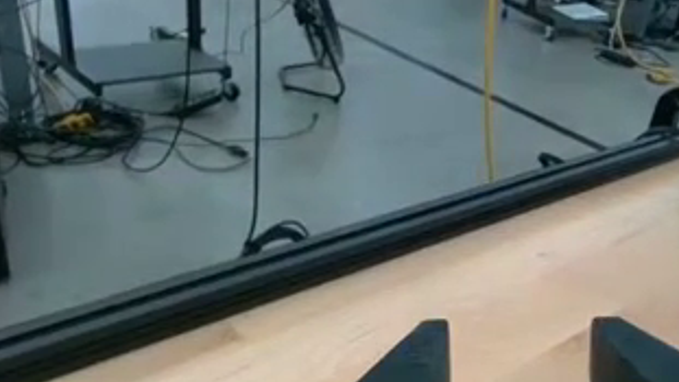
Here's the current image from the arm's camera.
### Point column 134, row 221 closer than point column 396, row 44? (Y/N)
Y

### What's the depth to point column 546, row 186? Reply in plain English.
The estimated depth of point column 546, row 186 from the camera is 1.7 feet.

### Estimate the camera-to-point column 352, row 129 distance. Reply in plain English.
Point column 352, row 129 is at a depth of 9.3 feet.

